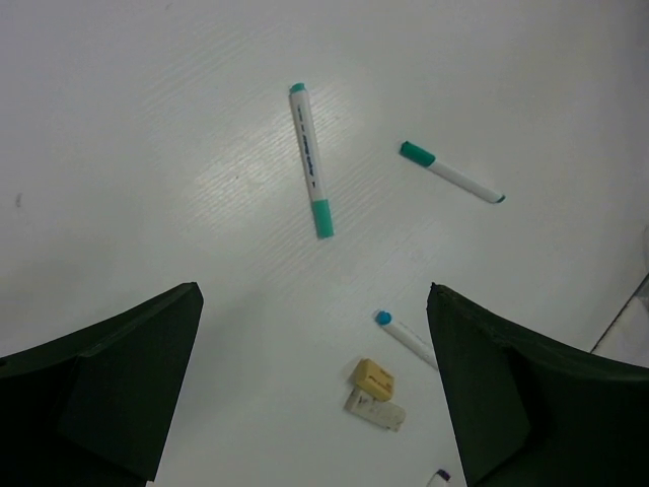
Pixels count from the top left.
(1) Is the blue-ended pen at (300, 107) leftward or rightward of the gripper?
Solution: left
(2) Along the approach direction, how far must the gripper still advance to reach the blue-ended pen at (300, 107)?
Solution: 20 centimeters
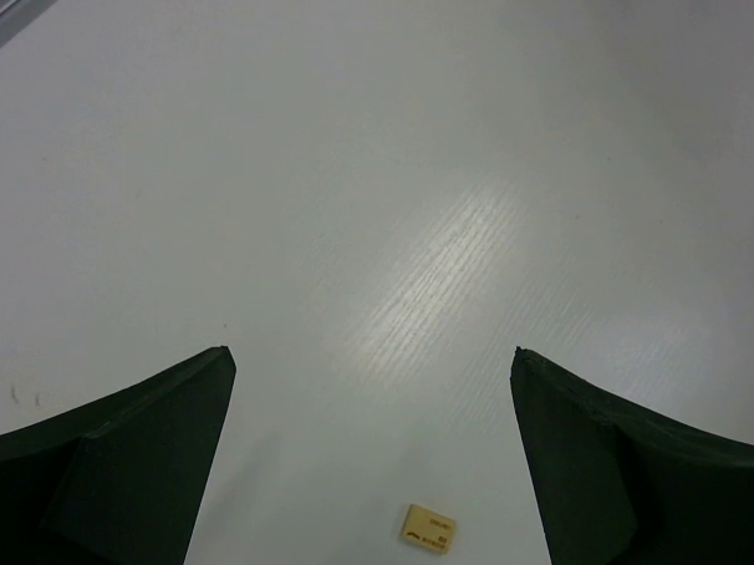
(3) Is the small tan block at (427, 529) leftward or rightward of the gripper?
Solution: right
(4) Along the approach direction, how far must the gripper still advance to reach the small tan block at (427, 529)?
Solution: 1 centimeter
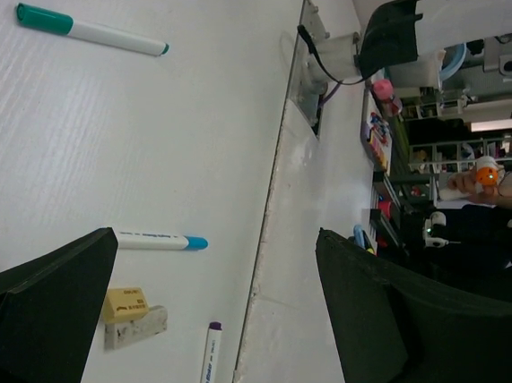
(5) Is the white block at (122, 335) leftward or rightward of the gripper?
Solution: left
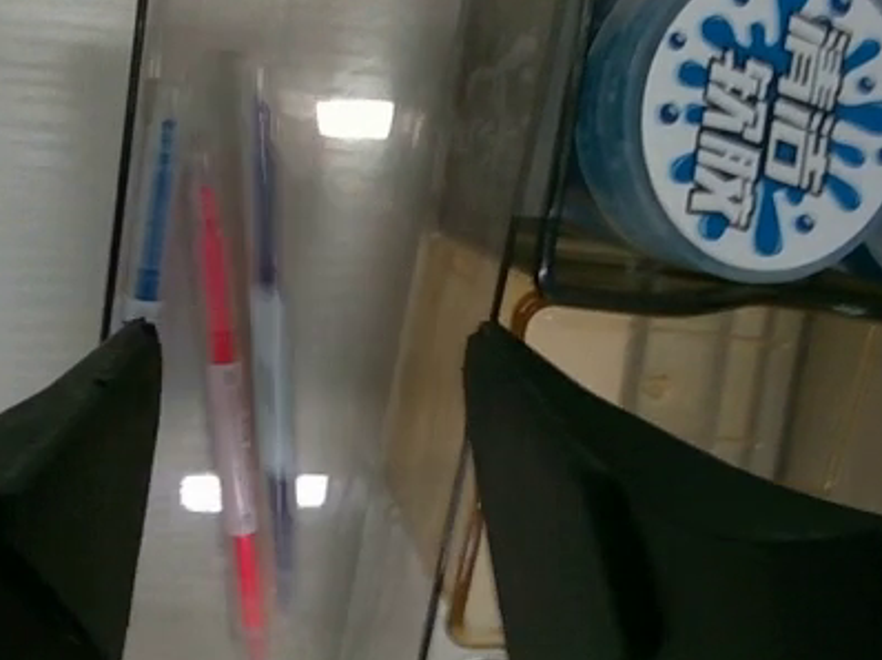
(6) Is the red pen at (231, 424) leftward or rightward of the gripper?
Solution: left
